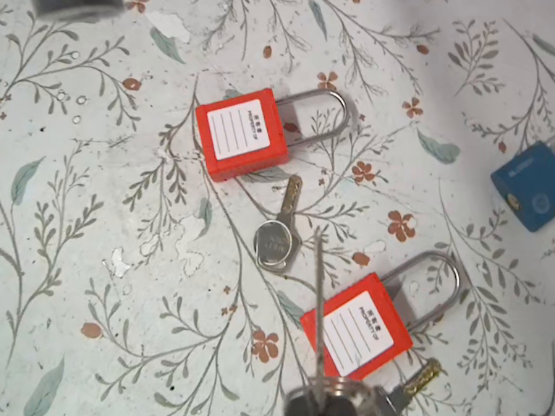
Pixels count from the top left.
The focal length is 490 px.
**Plotting raw top-origin pixel (x, y) centers on a standard y-up chart, which point sits nearer the chart's bottom, the blue padlock at (537, 184) or the red padlock at (367, 338)?**
the blue padlock

**Suppose the blue padlock at (537, 184) moved straight down the image without any sideways drift. Would it end up in the left half of the frame?**
no

**To switch this shot from landscape to portrait, suppose you rotate it a quarter turn to the left, counterclockwise. Would the red padlock at (367, 338) then sit above or below the blue padlock at (537, 184)?**
below

**If the camera had to face away from the red padlock at (367, 338), which way would it rotate, left or right?**
left

